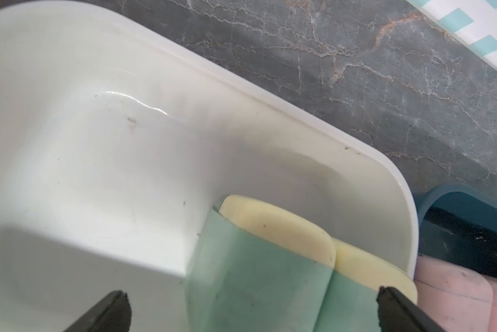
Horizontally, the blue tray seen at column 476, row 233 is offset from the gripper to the right.
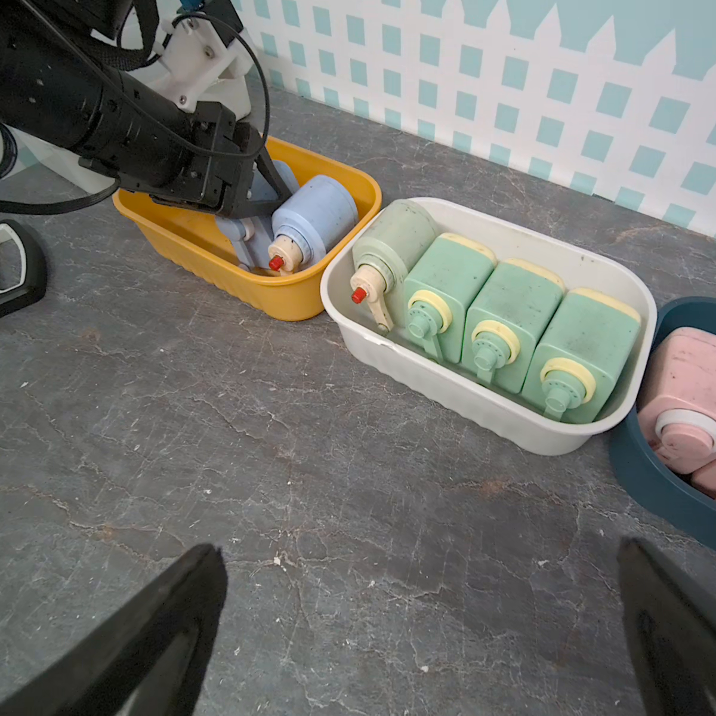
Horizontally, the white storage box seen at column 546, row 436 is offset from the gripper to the right.
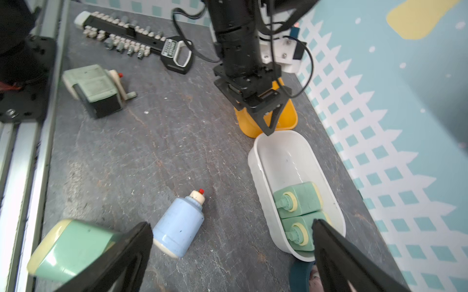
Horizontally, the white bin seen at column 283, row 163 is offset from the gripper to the right.
